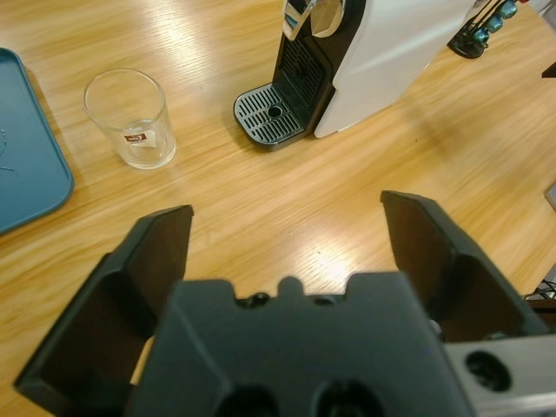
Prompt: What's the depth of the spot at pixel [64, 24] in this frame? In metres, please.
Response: about 0.338 m

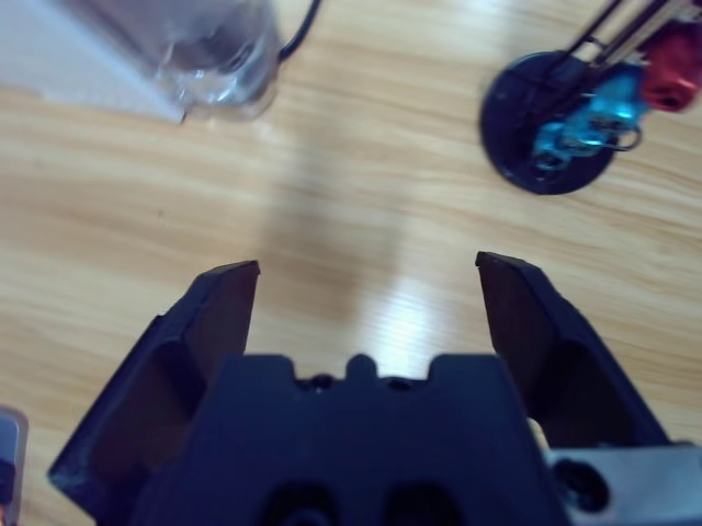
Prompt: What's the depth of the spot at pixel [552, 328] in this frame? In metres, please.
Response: about 0.074 m

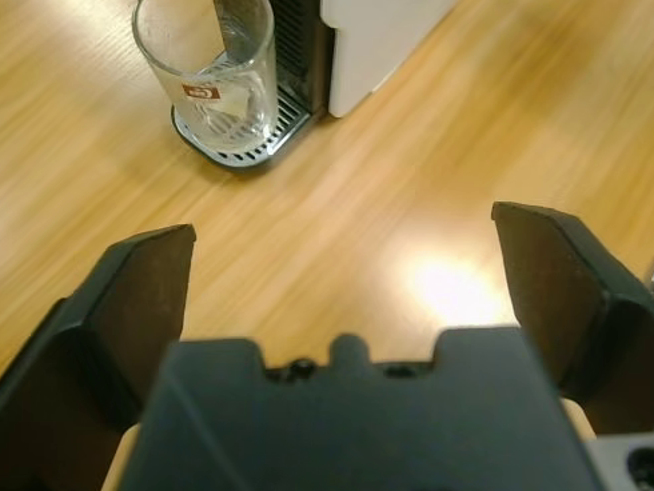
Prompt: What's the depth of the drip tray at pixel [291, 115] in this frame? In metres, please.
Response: about 0.293 m

